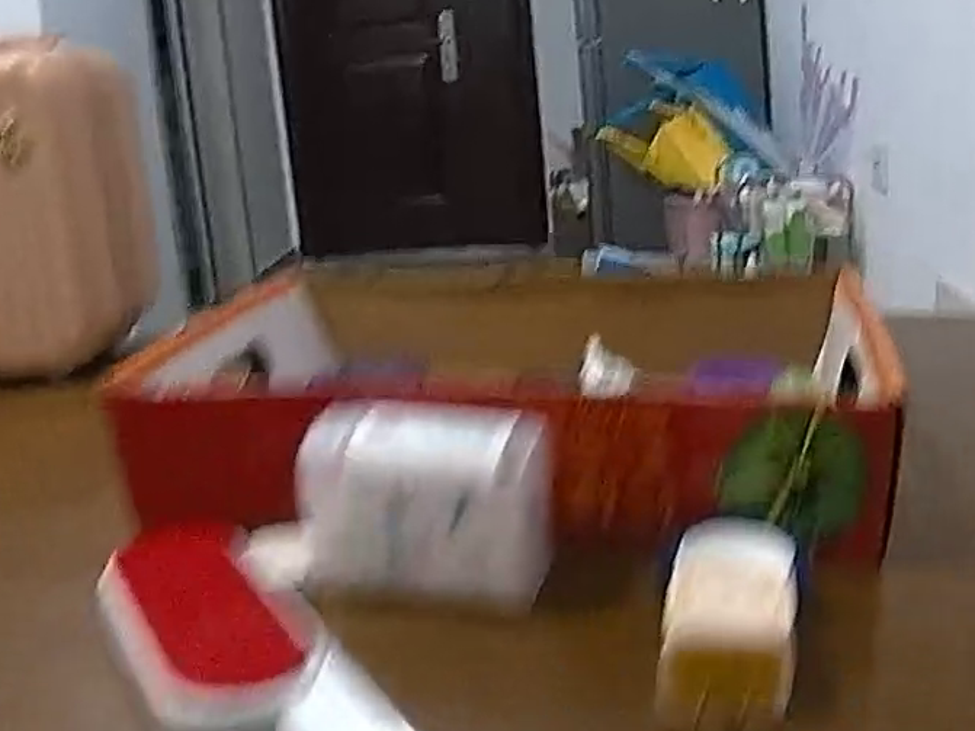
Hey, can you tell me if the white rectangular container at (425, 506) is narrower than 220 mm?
Yep
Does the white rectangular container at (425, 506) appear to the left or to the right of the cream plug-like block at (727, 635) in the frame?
left
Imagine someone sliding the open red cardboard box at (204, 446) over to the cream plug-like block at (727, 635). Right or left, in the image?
right
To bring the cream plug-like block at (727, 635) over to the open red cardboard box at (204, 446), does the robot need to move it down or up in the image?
up
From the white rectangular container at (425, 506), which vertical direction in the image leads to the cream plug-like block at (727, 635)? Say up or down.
down
